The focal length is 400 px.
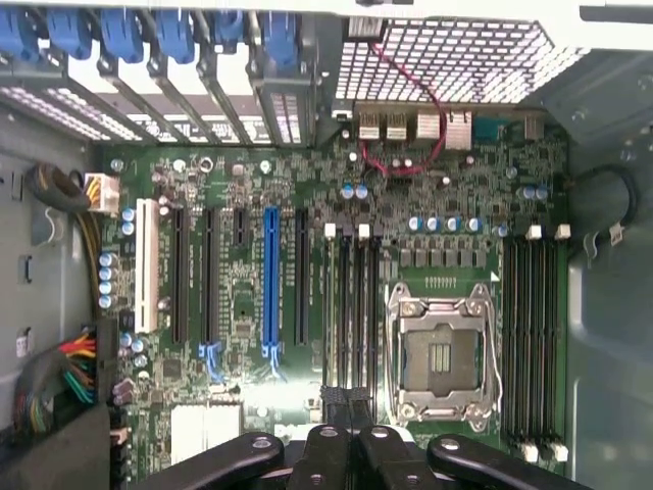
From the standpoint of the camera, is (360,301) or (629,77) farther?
(360,301)

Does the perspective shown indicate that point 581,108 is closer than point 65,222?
Yes

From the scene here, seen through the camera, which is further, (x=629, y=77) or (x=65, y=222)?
(x=65, y=222)

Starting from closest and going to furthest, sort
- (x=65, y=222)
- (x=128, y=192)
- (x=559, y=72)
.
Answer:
1. (x=559, y=72)
2. (x=65, y=222)
3. (x=128, y=192)

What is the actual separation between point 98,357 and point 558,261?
312 mm

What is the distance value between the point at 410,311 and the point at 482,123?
0.445ft

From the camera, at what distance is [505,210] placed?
28.2cm

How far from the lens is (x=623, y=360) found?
23.5 cm

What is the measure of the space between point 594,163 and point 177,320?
0.955 ft

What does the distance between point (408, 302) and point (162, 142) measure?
0.648ft

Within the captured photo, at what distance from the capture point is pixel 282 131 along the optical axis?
0.238 meters

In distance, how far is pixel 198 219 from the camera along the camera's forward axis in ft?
0.900

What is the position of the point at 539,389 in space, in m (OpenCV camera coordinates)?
(0.150, 0.098, 0.280)

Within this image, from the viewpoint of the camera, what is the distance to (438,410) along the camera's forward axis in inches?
10.83

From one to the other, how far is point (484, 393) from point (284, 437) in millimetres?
141

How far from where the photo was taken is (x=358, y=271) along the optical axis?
276 millimetres

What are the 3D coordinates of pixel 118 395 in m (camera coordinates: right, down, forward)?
(-0.135, 0.096, 0.261)

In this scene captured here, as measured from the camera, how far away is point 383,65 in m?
0.197

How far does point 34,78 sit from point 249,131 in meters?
0.108

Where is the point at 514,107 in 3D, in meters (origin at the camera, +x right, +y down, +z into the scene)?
(0.118, -0.088, 0.248)

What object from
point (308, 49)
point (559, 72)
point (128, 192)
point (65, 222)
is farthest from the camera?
point (128, 192)

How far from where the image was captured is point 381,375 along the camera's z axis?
0.276 m

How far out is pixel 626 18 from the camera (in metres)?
0.146
